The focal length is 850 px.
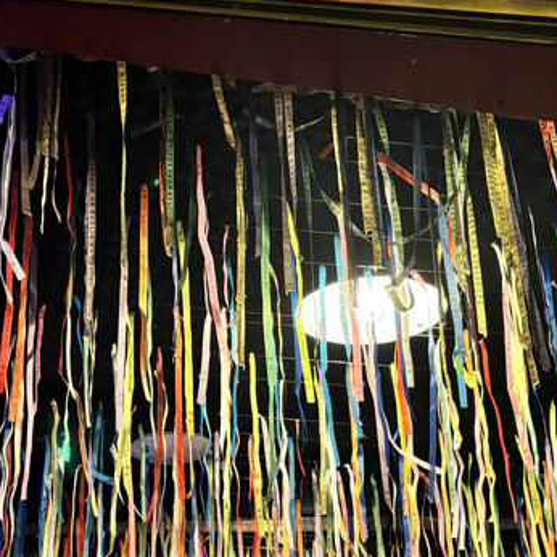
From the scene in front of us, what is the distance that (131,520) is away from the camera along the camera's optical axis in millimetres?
2510

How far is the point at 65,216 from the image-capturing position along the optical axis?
2.43 m

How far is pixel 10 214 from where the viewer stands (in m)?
2.44

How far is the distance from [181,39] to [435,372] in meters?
1.60

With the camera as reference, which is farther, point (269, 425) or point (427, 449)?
point (427, 449)

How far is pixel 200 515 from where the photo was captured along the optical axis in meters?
4.36

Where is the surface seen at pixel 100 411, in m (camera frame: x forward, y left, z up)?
(3.62, 0.78, -0.58)

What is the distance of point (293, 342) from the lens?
10.3ft

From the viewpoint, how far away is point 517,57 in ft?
3.65

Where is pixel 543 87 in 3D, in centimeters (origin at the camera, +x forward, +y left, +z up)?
(119, -35, 25)

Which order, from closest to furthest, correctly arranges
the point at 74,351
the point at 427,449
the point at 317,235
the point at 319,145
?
the point at 319,145 < the point at 317,235 < the point at 74,351 < the point at 427,449

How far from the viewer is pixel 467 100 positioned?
4.08ft

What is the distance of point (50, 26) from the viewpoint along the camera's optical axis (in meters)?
1.04

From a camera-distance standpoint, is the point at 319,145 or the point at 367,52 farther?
the point at 319,145

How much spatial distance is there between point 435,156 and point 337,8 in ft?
4.40

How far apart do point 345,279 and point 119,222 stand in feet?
2.98

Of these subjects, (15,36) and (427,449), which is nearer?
(15,36)

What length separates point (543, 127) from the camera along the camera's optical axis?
192 centimetres

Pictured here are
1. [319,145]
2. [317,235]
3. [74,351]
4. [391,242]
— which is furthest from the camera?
[74,351]

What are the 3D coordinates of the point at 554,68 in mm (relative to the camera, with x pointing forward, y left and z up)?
(1144, -349, 263)

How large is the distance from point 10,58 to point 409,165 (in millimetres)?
1075

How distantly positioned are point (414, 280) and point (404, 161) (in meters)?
0.49

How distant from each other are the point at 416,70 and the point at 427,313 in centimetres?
169
